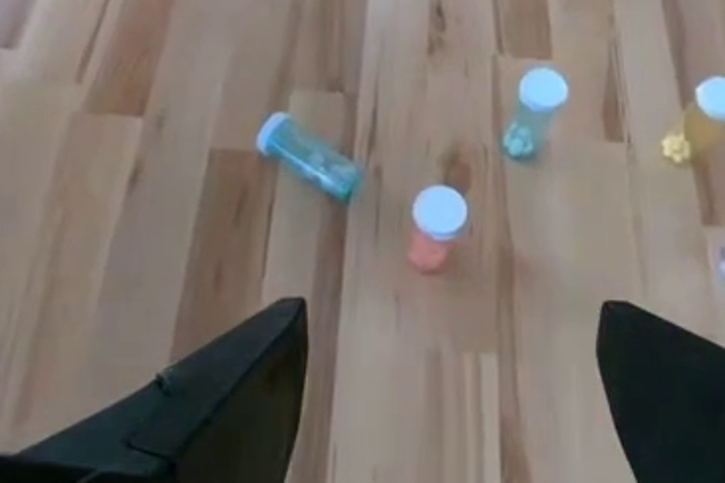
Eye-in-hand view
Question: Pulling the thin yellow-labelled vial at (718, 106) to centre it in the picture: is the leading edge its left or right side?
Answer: left

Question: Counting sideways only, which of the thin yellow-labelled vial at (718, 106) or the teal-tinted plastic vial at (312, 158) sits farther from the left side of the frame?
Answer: the thin yellow-labelled vial

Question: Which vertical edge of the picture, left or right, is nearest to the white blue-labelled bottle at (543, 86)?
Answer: right

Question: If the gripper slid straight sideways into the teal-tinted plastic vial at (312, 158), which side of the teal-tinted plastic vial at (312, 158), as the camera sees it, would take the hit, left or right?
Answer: right

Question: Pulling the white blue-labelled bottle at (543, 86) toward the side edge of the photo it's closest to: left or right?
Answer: right

